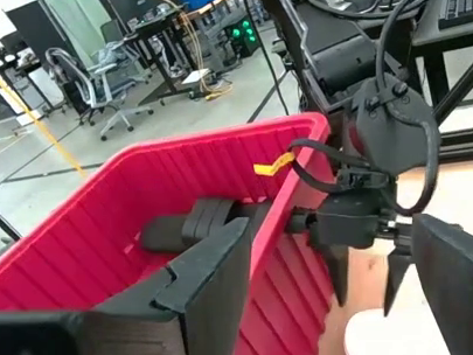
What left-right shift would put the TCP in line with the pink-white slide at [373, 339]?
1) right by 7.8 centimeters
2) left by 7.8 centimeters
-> 1) right by 7.8 centimeters
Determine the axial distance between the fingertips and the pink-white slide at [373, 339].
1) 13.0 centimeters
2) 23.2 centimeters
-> 2) 23.2 centimeters
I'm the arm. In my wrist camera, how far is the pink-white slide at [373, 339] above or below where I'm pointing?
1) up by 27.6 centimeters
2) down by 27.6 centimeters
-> 2) down by 27.6 centimeters
